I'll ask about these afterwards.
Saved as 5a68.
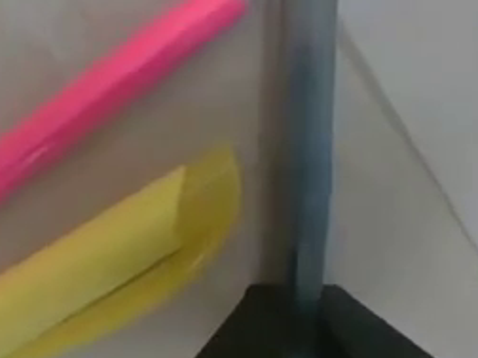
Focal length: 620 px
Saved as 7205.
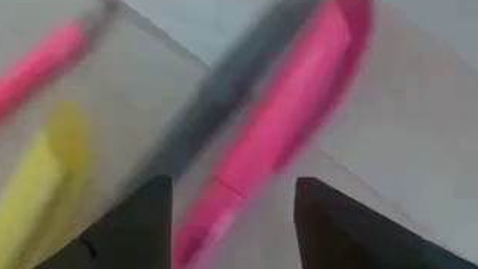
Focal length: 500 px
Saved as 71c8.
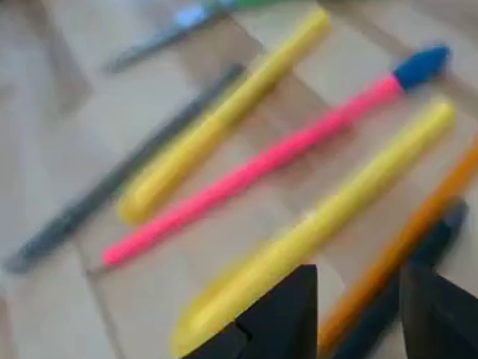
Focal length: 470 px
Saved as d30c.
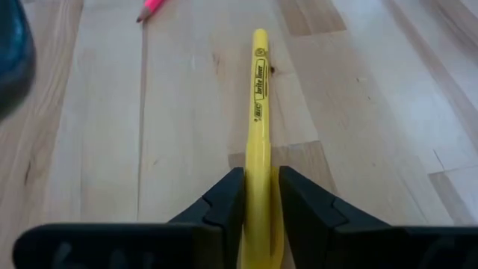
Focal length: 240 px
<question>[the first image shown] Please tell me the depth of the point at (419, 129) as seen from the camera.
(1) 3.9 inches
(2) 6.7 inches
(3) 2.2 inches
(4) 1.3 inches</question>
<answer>1</answer>
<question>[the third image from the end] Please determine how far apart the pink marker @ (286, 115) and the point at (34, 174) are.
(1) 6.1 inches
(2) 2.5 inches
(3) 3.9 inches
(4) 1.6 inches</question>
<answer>2</answer>
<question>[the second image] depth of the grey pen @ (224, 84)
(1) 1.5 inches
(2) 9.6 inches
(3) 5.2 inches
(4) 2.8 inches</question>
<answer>3</answer>
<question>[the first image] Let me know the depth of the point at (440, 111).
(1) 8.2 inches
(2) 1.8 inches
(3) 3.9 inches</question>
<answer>3</answer>
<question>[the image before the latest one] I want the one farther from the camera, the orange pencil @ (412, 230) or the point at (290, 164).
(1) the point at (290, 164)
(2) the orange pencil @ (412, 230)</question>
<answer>1</answer>
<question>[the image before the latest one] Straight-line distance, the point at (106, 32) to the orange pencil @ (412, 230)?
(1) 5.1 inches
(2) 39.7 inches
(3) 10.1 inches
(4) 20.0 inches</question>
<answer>3</answer>
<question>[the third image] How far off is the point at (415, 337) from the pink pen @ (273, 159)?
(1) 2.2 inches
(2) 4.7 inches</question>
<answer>2</answer>
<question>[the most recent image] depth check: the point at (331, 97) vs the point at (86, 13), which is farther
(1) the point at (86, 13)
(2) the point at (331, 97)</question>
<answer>1</answer>
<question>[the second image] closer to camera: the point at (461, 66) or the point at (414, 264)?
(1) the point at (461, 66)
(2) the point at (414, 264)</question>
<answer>2</answer>
